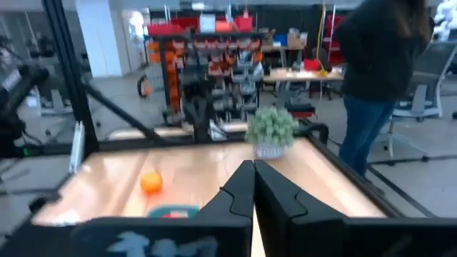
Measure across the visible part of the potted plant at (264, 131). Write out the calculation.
True size: about 12.7 cm
Edges: (249, 126), (293, 140)
Size in pixels = sqrt((293 - 249)^2 + (140 - 126)^2) = 46 px
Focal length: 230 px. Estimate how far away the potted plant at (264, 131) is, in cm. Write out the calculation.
Distance from the camera = focal length * true size / size in pixels = 230 * 12.7 / 46 = 63.5 cm
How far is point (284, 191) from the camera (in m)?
0.072
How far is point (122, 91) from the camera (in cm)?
399.3
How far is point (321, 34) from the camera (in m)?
3.691
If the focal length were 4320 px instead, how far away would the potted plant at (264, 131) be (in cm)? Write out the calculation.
Distance from the camera = focal length * true size / size in pixels = 4320 * 12.7 / 46 = 1192.7 cm
